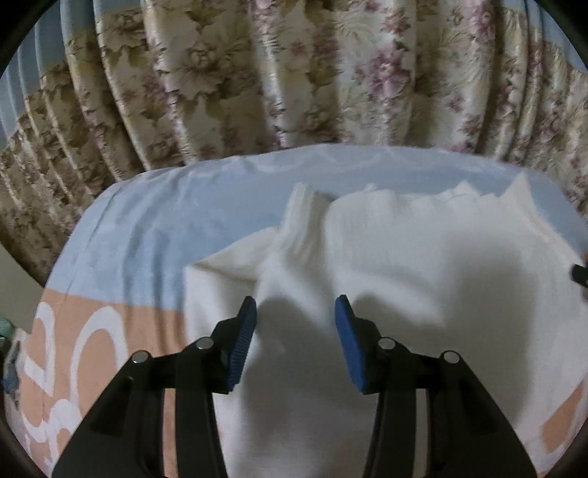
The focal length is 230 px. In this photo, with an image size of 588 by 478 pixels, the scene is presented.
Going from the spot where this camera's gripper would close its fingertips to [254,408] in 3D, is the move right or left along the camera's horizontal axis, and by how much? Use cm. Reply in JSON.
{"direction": "left", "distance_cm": 2.2}

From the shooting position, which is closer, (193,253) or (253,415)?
(253,415)

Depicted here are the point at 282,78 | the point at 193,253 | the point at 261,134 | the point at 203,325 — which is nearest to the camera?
the point at 203,325

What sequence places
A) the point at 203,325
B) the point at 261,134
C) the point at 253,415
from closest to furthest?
the point at 253,415 → the point at 203,325 → the point at 261,134

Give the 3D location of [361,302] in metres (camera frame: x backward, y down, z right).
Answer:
(-0.143, 0.041, 0.045)

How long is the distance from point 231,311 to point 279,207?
0.126m

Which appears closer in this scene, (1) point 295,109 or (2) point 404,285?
(2) point 404,285

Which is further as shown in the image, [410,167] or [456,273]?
[410,167]

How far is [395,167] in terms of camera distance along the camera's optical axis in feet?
0.855

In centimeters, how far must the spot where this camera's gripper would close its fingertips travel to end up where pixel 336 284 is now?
3.7

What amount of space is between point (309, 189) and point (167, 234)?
0.159 meters

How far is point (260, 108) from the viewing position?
0.470 metres

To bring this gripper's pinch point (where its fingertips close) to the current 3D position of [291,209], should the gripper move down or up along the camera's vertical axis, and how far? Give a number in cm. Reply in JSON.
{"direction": "up", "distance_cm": 6.2}

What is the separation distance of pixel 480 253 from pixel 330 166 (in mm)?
201

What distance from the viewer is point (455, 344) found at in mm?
116

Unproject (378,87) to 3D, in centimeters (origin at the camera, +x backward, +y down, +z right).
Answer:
(-34.2, -29.7, 16.4)

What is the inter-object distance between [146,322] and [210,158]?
41.3 centimetres

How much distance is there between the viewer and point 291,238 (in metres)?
0.173

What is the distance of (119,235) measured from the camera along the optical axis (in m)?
0.225

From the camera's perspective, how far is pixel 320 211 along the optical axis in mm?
202

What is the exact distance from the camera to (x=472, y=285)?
141 mm

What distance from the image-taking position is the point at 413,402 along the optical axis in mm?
47

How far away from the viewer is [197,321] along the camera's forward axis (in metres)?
0.133

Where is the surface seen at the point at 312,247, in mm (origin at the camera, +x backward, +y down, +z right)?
(-173, 5, 14)

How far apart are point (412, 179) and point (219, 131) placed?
422 mm

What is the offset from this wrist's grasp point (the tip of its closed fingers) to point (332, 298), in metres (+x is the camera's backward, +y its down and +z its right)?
(-0.012, 0.002, 0.025)

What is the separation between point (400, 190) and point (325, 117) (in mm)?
356
